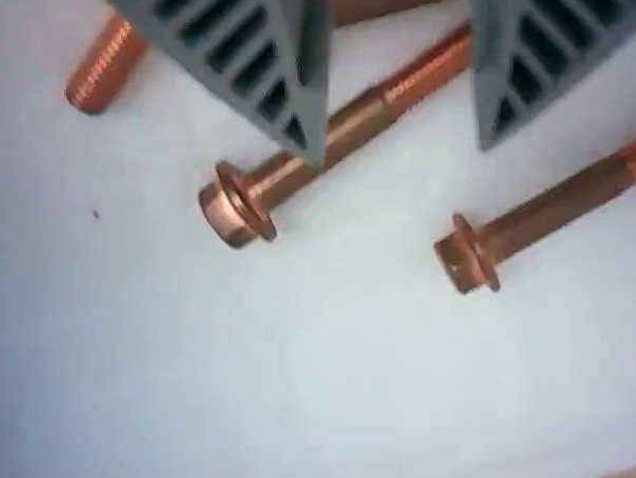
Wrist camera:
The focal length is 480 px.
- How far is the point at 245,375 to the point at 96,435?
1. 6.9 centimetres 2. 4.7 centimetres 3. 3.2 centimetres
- 1
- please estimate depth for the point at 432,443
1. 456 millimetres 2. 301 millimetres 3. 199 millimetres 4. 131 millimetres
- 3
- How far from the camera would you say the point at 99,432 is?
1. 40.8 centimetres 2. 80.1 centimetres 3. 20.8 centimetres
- 3
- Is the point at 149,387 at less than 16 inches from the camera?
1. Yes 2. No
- 1
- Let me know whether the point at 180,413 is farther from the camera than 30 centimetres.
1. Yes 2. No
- 2
